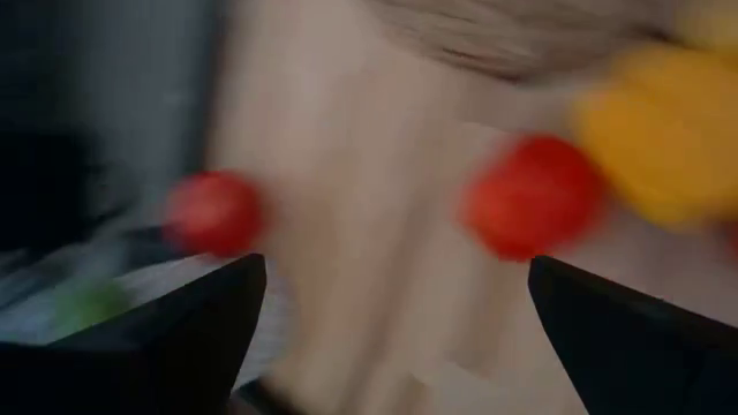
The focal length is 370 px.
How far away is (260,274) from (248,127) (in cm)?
28.8

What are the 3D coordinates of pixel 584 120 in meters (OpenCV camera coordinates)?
(0.110, -0.047, 0.191)

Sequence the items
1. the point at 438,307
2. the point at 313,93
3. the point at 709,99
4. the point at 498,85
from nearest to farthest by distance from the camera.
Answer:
the point at 709,99
the point at 498,85
the point at 438,307
the point at 313,93

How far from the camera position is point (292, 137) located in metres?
0.336

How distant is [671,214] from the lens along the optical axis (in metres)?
0.173

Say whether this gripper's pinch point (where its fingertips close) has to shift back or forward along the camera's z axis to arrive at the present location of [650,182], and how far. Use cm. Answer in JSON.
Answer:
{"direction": "forward", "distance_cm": 5.8}

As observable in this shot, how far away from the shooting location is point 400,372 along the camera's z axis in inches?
12.38

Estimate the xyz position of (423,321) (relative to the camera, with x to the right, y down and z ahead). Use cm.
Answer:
(4.1, 8.7, 29.6)

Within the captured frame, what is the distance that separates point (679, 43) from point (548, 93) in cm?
6.8

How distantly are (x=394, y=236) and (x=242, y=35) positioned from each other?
238mm

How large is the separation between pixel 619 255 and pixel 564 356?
171 millimetres

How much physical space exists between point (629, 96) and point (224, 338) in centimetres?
19.9

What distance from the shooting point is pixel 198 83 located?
1.198 ft

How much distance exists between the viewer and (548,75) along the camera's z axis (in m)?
0.237

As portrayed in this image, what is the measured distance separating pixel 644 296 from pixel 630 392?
2.0 centimetres

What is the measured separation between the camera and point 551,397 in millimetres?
256

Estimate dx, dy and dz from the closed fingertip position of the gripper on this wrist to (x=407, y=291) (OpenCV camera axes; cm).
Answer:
(1.9, 4.5, 19.0)

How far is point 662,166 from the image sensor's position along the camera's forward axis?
0.164 metres

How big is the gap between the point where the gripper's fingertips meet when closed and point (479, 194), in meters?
0.113

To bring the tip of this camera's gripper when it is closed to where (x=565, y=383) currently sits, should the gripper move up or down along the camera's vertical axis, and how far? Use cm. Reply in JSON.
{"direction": "down", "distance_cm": 9.8}

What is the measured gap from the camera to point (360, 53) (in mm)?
297

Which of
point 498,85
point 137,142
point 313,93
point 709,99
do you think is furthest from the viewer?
point 137,142

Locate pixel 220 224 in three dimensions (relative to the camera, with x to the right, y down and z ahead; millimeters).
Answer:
(-125, 11, 308)

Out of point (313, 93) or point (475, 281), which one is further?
point (313, 93)

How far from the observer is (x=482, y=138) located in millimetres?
262

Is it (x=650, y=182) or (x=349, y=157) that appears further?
(x=349, y=157)

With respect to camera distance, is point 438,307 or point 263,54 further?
point 263,54
